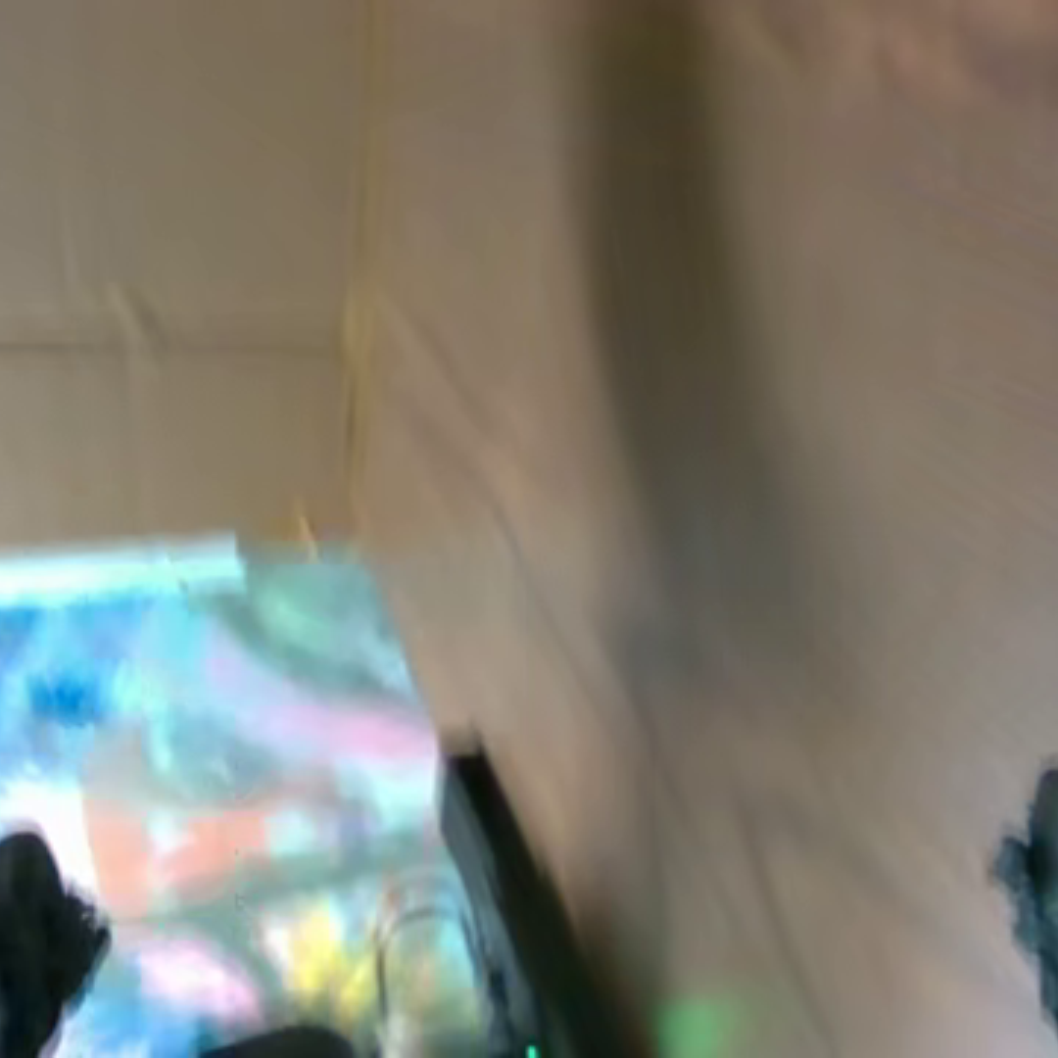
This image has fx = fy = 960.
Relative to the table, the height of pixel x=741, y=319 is zero inches.
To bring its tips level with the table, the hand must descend five inches.
